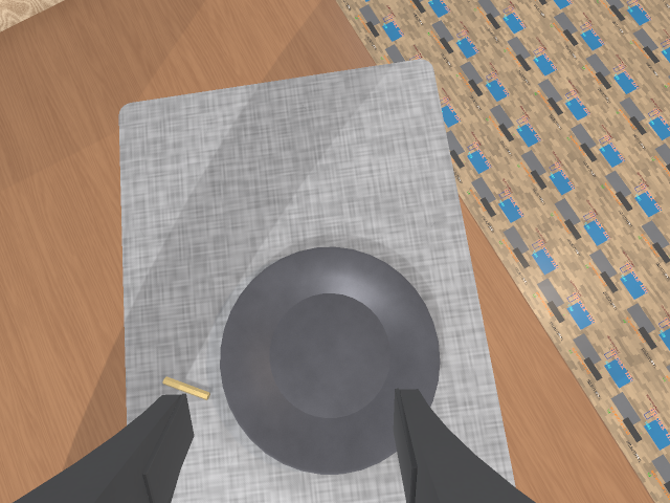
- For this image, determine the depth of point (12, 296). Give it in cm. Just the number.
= 42.7
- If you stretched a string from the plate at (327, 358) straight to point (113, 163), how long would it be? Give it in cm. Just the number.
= 31.8
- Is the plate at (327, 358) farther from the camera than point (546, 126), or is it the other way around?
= point (546, 126)
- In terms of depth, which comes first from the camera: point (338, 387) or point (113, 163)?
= point (338, 387)
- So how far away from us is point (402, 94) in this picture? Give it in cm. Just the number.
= 44.4
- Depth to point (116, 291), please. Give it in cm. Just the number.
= 42.1
